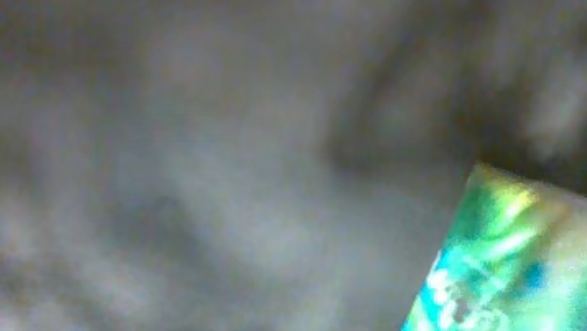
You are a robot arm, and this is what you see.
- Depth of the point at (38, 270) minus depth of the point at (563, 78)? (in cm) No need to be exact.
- 3 centimeters
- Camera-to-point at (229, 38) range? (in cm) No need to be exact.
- 14 centimeters
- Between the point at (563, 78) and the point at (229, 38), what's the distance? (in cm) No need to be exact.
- 9 centimeters
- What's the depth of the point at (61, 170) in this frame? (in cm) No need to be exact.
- 15 centimeters
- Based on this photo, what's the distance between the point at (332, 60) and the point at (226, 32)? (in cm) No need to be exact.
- 3 centimeters
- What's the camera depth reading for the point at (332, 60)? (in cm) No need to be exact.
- 14 centimeters
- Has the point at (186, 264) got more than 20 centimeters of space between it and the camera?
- no
